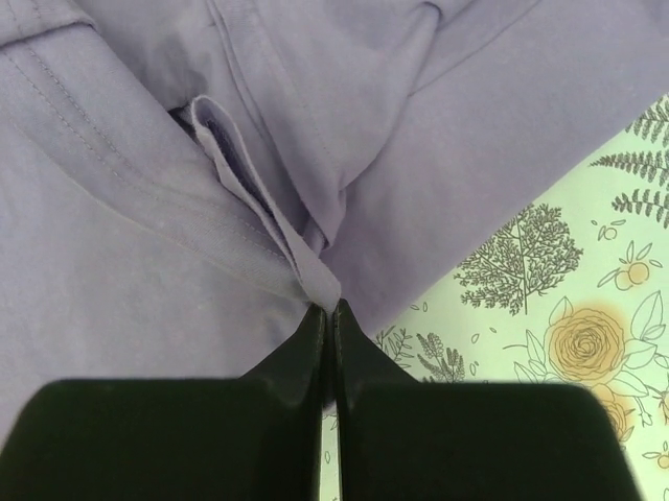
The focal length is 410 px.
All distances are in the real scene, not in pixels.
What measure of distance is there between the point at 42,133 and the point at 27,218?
0.247 ft

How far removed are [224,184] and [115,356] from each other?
0.110 m

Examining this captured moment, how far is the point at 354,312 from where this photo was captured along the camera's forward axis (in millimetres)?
205

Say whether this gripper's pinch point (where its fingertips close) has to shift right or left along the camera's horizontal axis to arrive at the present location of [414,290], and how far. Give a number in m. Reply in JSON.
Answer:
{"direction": "right", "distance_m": 0.041}

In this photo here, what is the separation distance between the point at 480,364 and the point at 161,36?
8.64 inches

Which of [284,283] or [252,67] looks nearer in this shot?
[284,283]

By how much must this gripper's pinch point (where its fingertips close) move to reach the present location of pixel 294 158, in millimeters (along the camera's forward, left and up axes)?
(33, 17, 62)

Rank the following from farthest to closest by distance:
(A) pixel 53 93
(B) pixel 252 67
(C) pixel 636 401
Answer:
(C) pixel 636 401, (B) pixel 252 67, (A) pixel 53 93

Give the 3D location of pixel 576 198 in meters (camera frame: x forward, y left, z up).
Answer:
(0.199, -0.118, 0.027)

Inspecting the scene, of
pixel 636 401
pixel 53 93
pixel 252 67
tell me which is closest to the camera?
pixel 53 93

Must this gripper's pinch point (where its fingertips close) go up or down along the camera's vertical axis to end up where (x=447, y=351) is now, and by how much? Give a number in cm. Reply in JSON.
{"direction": "down", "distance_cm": 2.9}

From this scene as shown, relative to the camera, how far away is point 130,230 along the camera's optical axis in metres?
0.190

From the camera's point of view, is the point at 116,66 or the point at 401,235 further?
the point at 401,235

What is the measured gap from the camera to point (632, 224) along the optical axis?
19.9cm

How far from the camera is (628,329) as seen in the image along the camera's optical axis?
203 millimetres

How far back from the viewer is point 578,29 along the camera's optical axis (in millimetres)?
192

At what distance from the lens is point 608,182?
197 mm

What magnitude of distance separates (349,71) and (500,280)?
125 mm

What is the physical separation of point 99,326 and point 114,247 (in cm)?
3.9

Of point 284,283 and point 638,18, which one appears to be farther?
point 638,18

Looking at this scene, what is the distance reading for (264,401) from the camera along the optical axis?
37 mm

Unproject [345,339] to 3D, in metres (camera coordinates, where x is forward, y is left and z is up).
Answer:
(0.102, -0.003, -0.021)

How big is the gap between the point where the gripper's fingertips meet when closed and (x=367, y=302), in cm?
5.9

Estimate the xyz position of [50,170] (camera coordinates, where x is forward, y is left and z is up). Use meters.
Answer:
(0.189, 0.132, 0.039)

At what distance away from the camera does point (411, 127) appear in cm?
19.8

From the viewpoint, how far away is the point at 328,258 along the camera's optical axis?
203mm

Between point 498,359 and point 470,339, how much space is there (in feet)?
0.057
